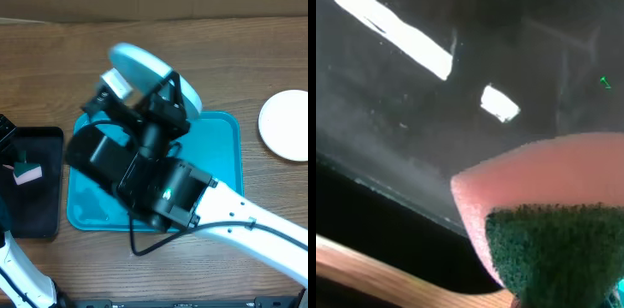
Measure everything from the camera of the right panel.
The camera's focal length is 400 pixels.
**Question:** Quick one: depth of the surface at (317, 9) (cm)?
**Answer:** 17.9 centimeters or so.

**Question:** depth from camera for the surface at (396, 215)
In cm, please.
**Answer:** 25.3 centimeters from the camera.

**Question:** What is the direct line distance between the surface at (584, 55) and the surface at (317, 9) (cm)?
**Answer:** The distance is about 10.9 centimeters.

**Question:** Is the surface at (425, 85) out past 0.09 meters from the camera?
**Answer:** yes

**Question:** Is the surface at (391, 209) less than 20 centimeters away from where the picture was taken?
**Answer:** no

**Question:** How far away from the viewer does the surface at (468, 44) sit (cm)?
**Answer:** It's roughly 17.6 centimeters from the lens.

